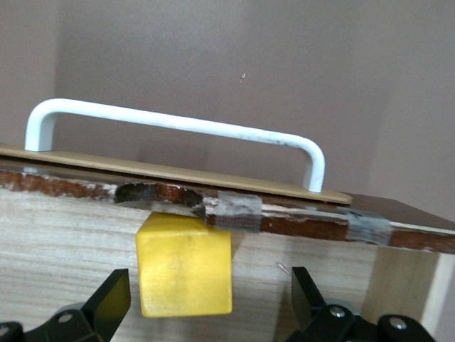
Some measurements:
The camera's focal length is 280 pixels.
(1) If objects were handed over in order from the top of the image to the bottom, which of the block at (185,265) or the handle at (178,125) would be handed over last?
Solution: the block
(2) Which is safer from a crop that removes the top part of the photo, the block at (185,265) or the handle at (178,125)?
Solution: the block
